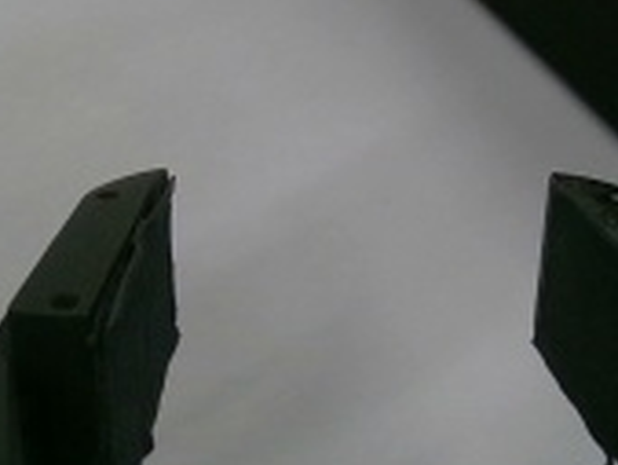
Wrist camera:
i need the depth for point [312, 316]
16 cm.

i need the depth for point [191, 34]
18 cm.

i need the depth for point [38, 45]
18 cm.

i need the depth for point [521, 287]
16 cm.

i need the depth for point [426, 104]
18 cm.

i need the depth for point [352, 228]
17 cm.

